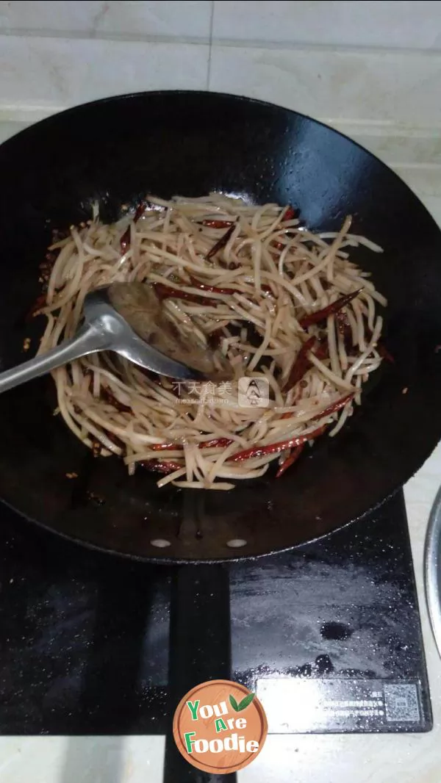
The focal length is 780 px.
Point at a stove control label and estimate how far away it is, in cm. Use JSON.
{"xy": [341, 705], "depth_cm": 45.7}
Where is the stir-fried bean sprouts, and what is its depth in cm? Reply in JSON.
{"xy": [229, 311], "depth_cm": 52.4}
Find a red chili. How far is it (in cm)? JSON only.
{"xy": [275, 446], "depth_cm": 48.6}
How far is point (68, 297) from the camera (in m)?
0.506
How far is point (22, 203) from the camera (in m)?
0.496
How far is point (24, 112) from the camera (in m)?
0.624
